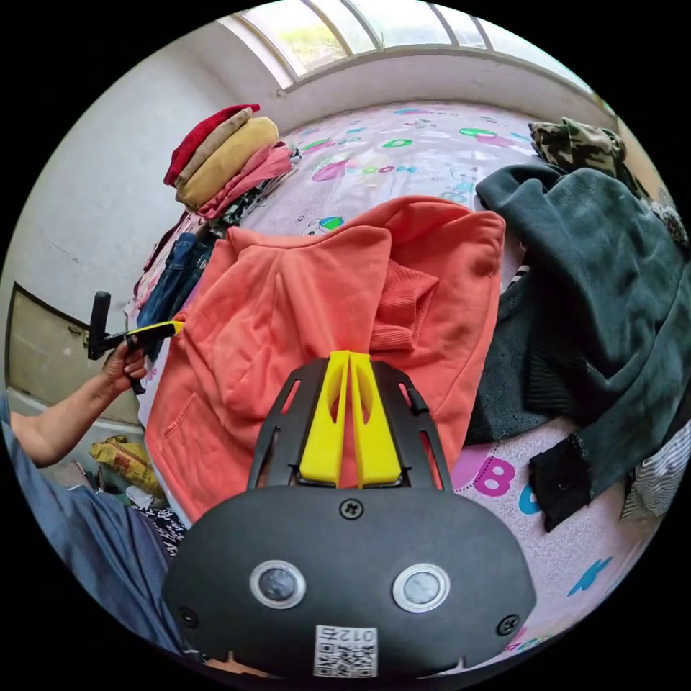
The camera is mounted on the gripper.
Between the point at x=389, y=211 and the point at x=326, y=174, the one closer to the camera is the point at x=389, y=211.
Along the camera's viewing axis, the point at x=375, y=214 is 23.6 cm out.
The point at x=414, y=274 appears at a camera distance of 23.9 cm.
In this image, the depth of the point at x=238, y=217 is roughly 56.0 cm.
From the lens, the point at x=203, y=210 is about 49.4 cm away.
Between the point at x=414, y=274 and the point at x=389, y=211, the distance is 9.4 cm.
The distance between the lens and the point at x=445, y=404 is 18.0 cm.
